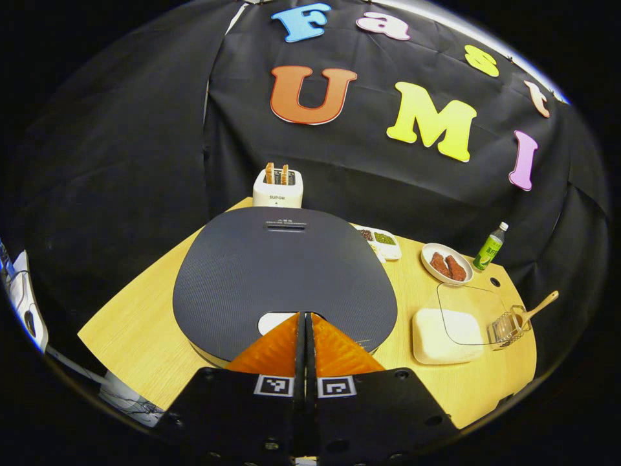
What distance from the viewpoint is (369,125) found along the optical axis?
0.599 metres

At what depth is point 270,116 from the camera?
0.628 m

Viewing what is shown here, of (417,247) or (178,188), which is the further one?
(178,188)

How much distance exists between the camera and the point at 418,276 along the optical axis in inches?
19.15

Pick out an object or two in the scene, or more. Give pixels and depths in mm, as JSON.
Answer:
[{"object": "white button", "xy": [278, 321], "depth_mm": 127}, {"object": "rice cooker", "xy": [284, 277], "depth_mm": 161}]

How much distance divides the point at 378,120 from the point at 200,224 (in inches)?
35.51

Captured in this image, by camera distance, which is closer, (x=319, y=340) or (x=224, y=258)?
(x=319, y=340)

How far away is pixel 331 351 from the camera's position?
0.090m

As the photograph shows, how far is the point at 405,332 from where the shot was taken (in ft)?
1.055

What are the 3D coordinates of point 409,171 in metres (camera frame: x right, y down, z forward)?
(0.354, -0.252, 0.652)

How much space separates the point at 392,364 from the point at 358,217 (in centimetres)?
61.9

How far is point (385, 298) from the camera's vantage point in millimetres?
155

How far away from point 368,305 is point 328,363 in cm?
7.7

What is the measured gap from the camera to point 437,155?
0.591 m

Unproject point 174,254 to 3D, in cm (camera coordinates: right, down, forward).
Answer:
(-33.5, 5.7, 42.7)

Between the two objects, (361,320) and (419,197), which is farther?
(419,197)

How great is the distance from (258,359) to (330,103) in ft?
2.521

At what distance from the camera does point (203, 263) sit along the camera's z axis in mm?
159
